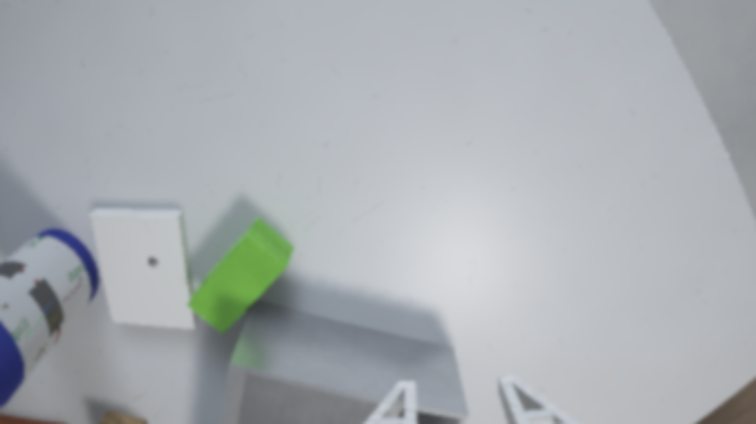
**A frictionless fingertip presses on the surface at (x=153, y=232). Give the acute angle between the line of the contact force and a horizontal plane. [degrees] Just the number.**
90

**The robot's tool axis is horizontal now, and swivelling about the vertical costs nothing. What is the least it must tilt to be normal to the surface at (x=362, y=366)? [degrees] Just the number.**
0

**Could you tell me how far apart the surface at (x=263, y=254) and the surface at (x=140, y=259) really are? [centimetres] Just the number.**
9.6

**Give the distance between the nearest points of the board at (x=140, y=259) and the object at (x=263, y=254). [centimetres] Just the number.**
0.5

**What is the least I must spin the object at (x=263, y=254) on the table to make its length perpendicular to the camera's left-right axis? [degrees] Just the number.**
43

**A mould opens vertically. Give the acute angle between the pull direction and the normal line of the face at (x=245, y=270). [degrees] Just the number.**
0

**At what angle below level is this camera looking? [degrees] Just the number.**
69

